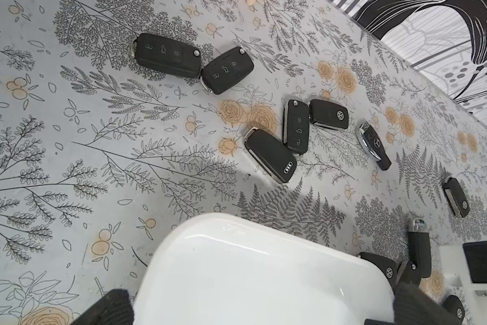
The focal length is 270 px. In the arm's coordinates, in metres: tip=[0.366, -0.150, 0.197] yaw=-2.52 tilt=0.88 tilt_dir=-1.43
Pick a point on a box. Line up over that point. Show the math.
Box: pixel (254, 313)
Going straight down, the gripper lands at: (159, 255)
Gap right in the picture ≈ 0.093 m
Gap up in the picture ≈ -0.053 m
Picture right, in the arm's axes = (cos(yaw), sin(yaw)) = (cos(-2.52), sin(-2.52)) = (-0.813, -0.582)
Picture up, in the arm's axes = (-sin(yaw), cos(yaw)) = (0.582, -0.813)
Move = gap right × picture right + gap up × picture up = 0.093 × (-0.813, -0.582) + (-0.053) × (0.582, -0.813) = (-0.106, -0.011) m
New position = tip + move = (0.366, -0.150) + (-0.106, -0.011) = (0.260, -0.161) m
Distance to move = √((-0.106)² + (-0.011)²) = 0.107 m
Lined up before moving (within 0.02 m)? 0.107 ≥ 0.02, so no
